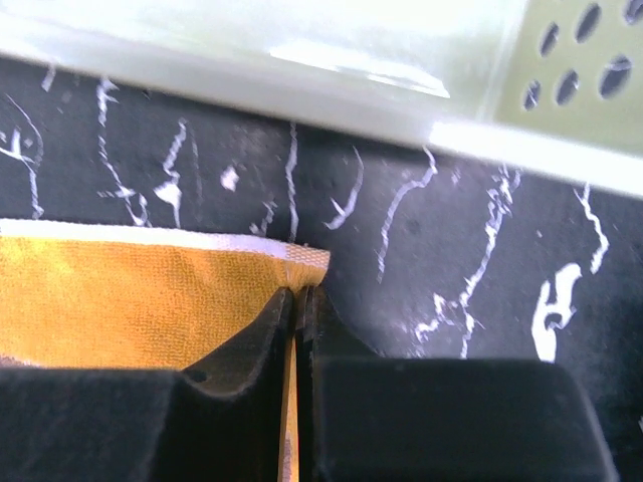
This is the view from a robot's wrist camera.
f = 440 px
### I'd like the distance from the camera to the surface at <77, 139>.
~142 millimetres

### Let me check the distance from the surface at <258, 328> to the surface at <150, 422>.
~71 millimetres

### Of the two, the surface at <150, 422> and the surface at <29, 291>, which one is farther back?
the surface at <29, 291>

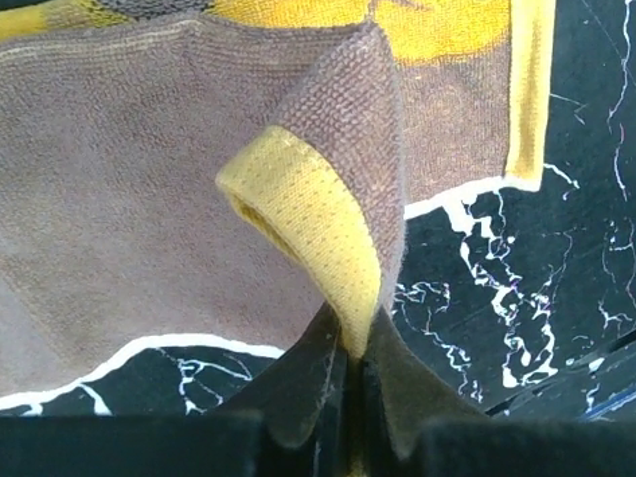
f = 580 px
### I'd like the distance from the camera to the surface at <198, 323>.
~248 millimetres

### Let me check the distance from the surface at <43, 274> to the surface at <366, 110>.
~157 millimetres

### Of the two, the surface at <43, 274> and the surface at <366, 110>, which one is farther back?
the surface at <43, 274>

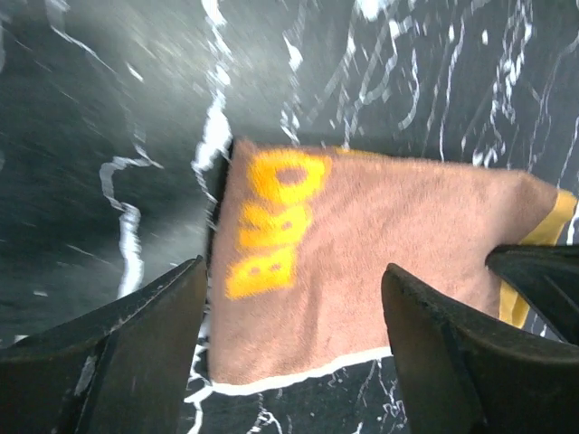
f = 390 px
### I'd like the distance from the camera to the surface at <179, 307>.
~118 millimetres

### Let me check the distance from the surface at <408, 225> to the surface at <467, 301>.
~95 millimetres

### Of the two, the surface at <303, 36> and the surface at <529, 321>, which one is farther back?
the surface at <529, 321>

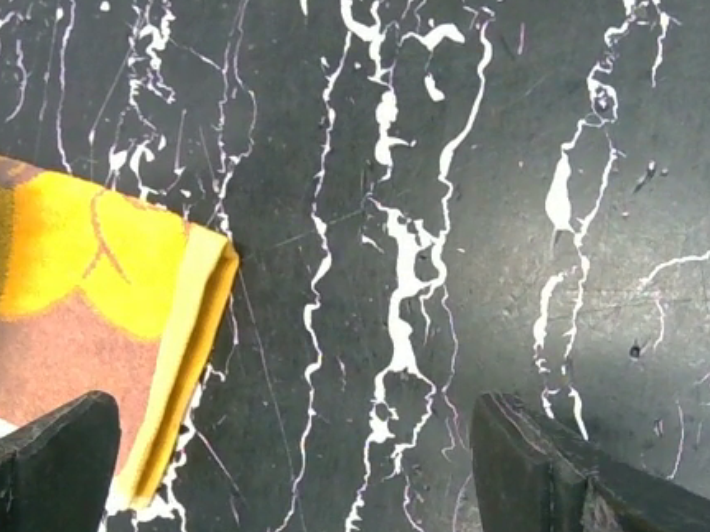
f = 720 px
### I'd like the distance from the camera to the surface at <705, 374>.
~238 millimetres

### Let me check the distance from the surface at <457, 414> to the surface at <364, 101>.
~127 millimetres

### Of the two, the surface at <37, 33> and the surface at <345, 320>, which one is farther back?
the surface at <37, 33>

